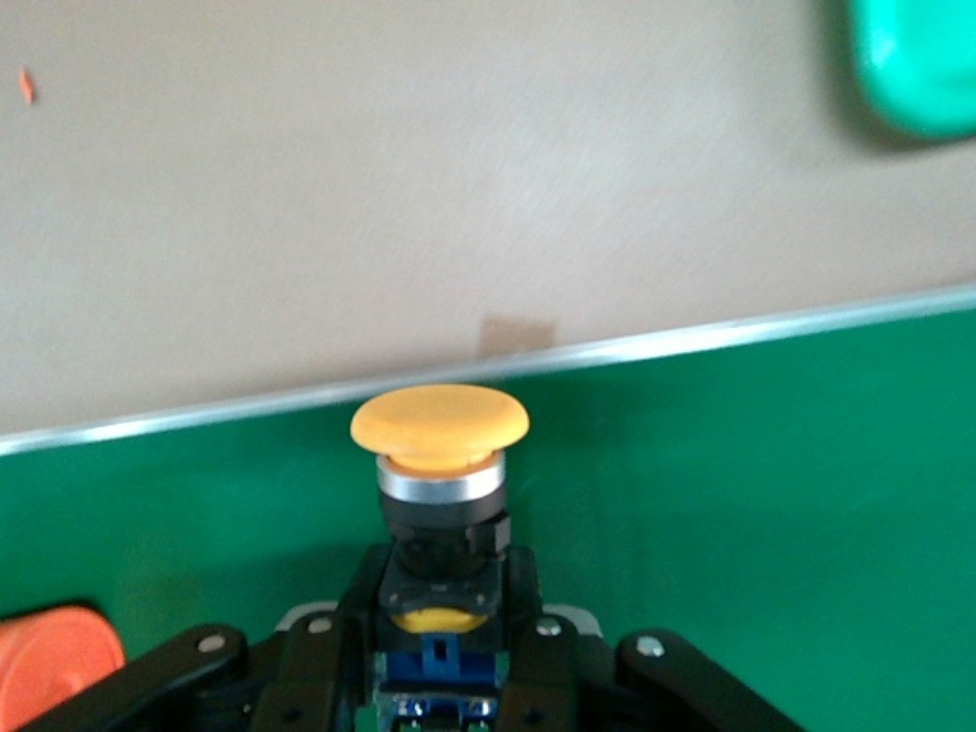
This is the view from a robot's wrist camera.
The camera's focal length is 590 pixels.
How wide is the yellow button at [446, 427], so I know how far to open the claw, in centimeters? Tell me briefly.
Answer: 3.9 cm, roughly.
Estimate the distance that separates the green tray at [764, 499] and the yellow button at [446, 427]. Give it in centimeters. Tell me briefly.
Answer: Close to 9.5 cm.
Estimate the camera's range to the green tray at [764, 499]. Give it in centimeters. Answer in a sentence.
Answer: The camera is 16.2 cm from the green tray at [764, 499].
